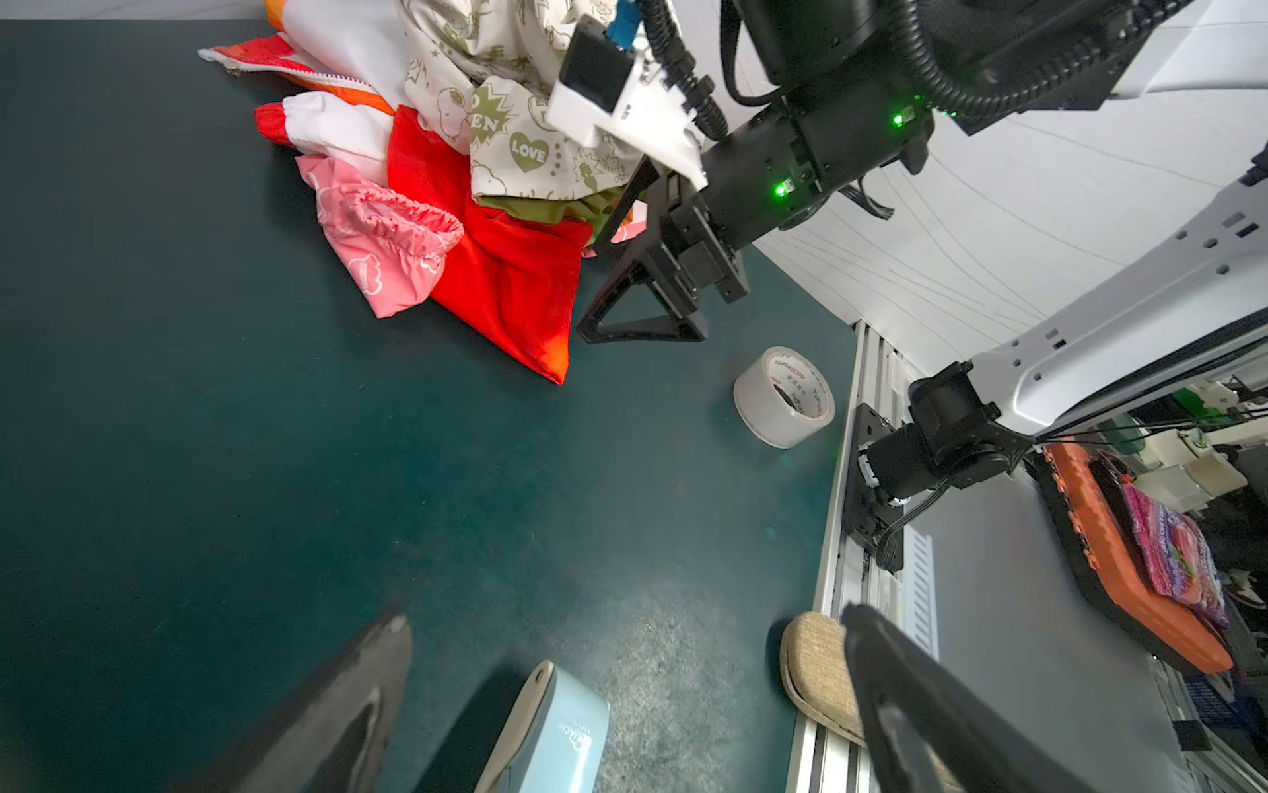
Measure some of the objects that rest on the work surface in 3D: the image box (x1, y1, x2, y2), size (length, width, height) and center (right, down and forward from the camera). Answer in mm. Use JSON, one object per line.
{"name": "pink drawstring pouch", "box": [297, 155, 464, 319], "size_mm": [131, 50, 72], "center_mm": [-191, -110, 304]}

